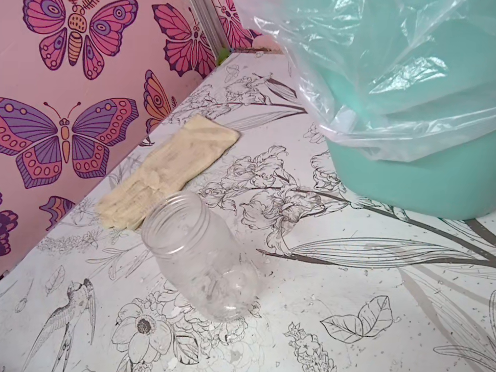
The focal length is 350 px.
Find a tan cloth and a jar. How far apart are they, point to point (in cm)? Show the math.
Tan cloth: at (197, 145), depth: about 59.0 cm
Jar: at (204, 260), depth: about 30.1 cm
Difference across the image: about 16.2 cm
Depth difference = 59.0 - 30.1 = 28.9 cm
Total distance = sqrt(difference across the image^2 + depth difference^2) = sqrt(16.2^2 + 28.9^2) = 33.1 cm
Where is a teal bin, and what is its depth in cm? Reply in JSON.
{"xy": [456, 183], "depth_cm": 30.0}
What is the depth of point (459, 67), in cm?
20.8
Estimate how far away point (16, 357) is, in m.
0.455
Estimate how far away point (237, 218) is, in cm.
46.0
